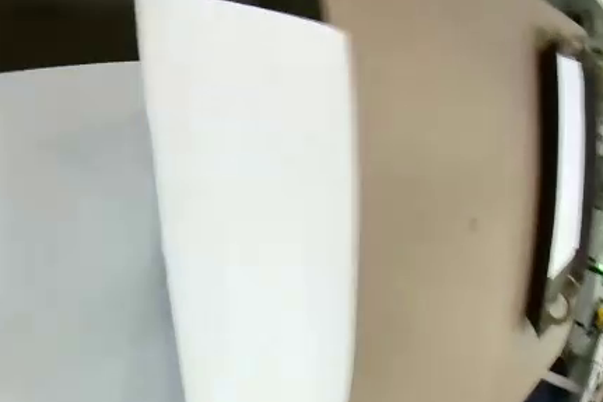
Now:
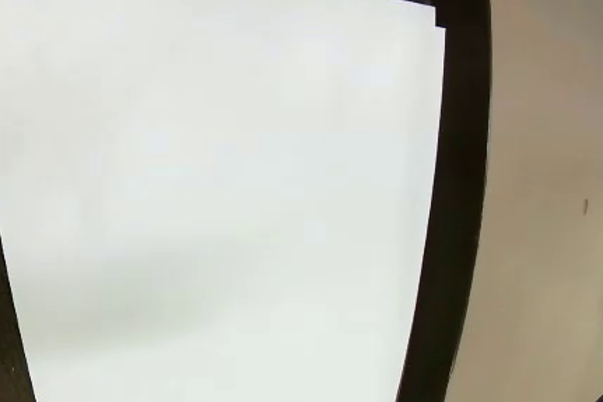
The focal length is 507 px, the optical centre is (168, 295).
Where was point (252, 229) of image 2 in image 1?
[84, 303]
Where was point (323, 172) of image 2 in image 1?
[158, 235]
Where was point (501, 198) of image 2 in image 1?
[372, 231]
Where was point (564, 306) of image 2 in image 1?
[462, 325]
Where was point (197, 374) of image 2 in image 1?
out of view
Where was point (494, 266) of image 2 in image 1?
[373, 301]
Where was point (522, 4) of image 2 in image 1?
[382, 27]
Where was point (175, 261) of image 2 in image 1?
[5, 345]
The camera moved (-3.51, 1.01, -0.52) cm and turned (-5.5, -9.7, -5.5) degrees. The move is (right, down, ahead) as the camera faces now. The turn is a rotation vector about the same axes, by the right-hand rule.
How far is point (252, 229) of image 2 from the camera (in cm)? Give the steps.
Match in image 1: (84, 303)
Lens distortion: small
Corrected for the turn = (84, 303) rotated by (5.5, 9.7, 5.5) degrees = (172, 251)
Disparity in x = 172 − 252 = -80 px
Pixels from centre = 172 − 168 = 4 px
Depth = (focal length × move right − pixels from centre × move ahead) ÷ disparity = (507 × (-3.51) − 4 × (-0.52)) ÷ (-80) = (-1779.57 − (-2.08)) ÷ (-80) = -1777.49 ÷ (-80) = 22.2 cm
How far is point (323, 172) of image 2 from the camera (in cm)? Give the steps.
Match in image 1: (158, 235)
Lens distortion: too large to triangulate
Depth ≈ 22.0 cm
